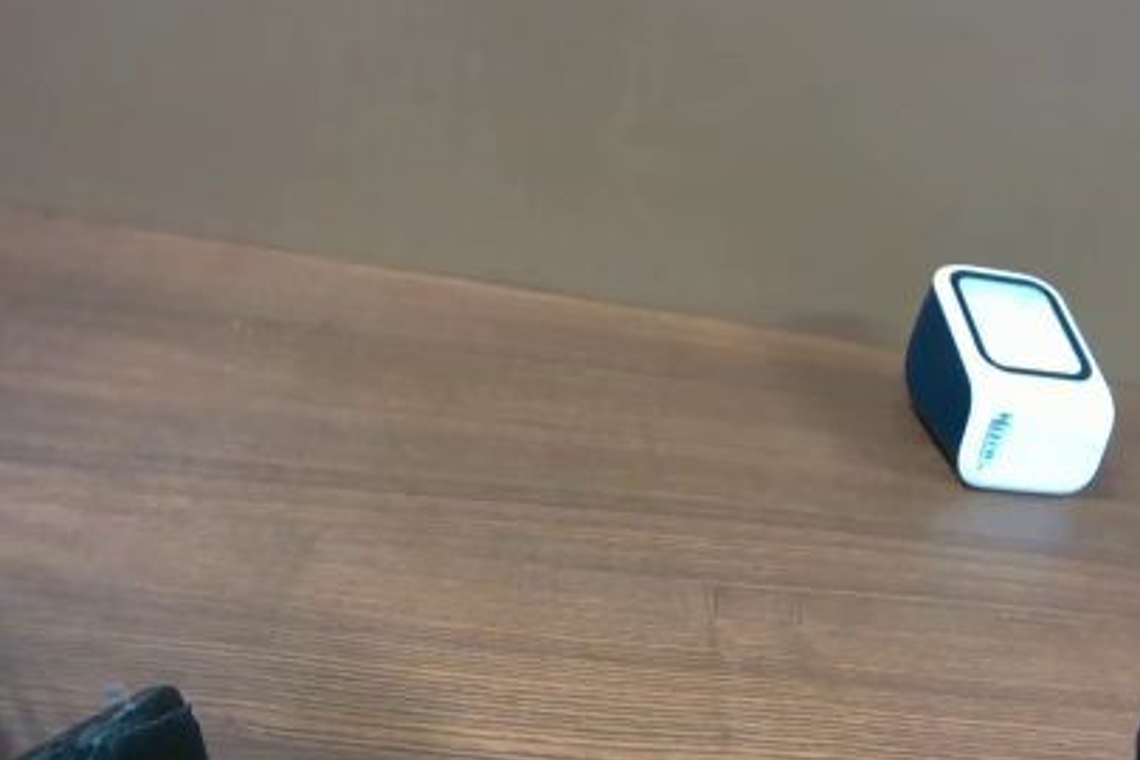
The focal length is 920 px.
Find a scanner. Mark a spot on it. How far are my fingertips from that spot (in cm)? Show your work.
Where the fingertips would meet: pixel (669, 736), depth: about 9.5 cm
Scanner: pixel (1011, 381), depth: about 48.0 cm
Ahead = object depth - fingertip depth = 48.0 - 9.5 = 38.5 cm
Right of the fingertips: about 17.6 cm
Down from the fingertips: about -5.0 cm
Total distance = sqrt(ahead^2 + right^2 + down^2) = sqrt(38.5^2 + 17.6^2 + (-5.0)^2) = 42.6 cm
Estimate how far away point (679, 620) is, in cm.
36.4
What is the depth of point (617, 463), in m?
0.451
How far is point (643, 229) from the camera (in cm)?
59.3
